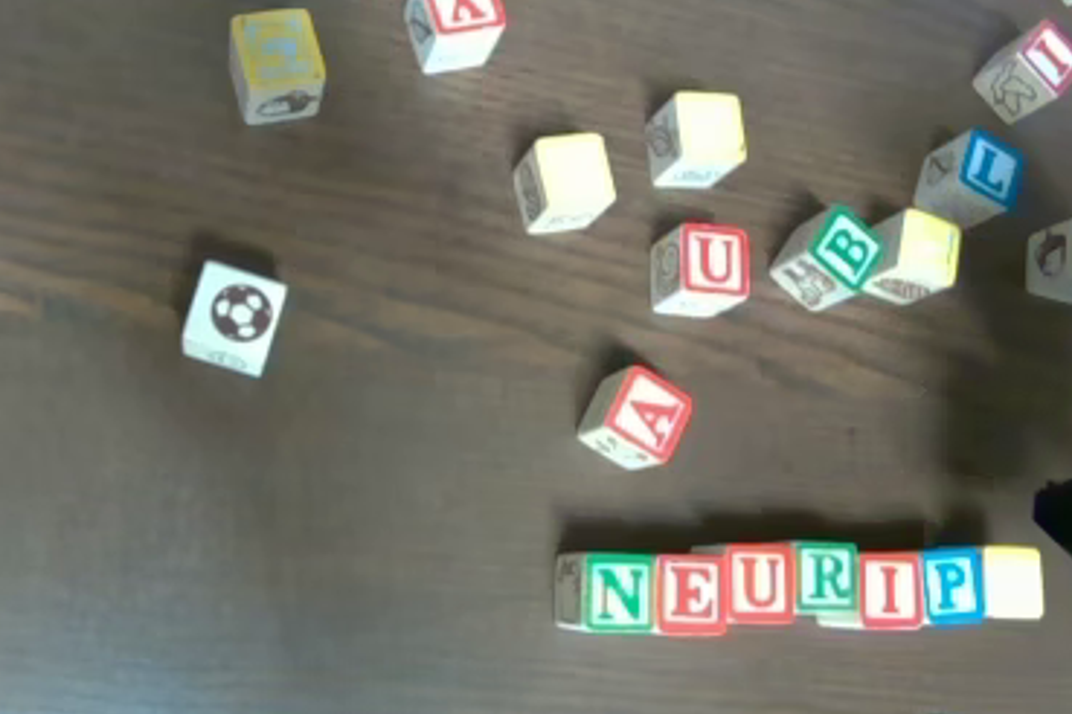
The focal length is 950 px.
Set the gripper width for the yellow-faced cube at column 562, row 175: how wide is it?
Around 3.7 cm
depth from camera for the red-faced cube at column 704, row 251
Around 38.9 cm
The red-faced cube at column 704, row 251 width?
Around 3.9 cm
